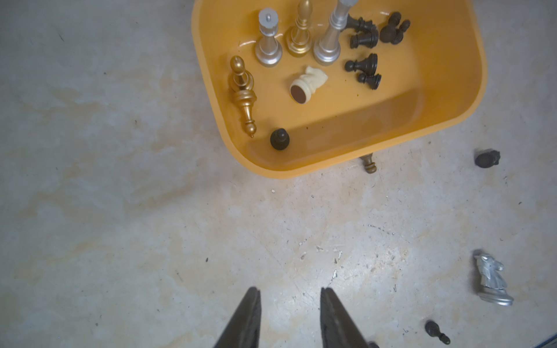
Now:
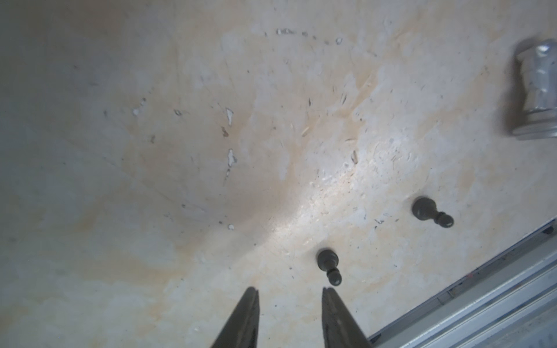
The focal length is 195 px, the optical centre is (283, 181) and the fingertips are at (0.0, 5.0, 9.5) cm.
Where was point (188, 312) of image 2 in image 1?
out of view
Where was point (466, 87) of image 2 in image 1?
[451, 265]
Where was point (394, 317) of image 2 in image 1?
out of view
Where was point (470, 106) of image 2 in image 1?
[454, 274]
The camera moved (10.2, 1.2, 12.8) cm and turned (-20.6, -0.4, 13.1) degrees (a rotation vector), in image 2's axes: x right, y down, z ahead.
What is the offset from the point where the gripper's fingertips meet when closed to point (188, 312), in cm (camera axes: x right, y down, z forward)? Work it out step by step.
Same point in image 1: out of view, so can't triangulate
Depth by eye ≈ 13.9 cm
Right of the camera ≈ -6.8 cm
Down from the camera ≈ 8.8 cm
From the fingertips = (right, down, depth) - fingertips = (-6.8, 8.8, 13.9) - (0.0, 5.0, 9.5) = (-6.8, 3.8, 4.4) cm
Is that point where the fingertips would close? no
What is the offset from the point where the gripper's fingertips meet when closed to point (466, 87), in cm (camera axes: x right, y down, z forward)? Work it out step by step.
Same point in image 1: (451, 265)
Lens distortion: small, but non-square pixels can throw off triangulation
Depth by eye ≈ 11.7 cm
Right of the camera ≈ 11.0 cm
Down from the camera ≈ -5.3 cm
From the fingertips = (right, down, depth) - fingertips = (11.0, -5.3, 11.7) - (0.0, 5.0, 9.5) = (11.0, -10.3, 2.2) cm
Is that point where the fingertips would close? no
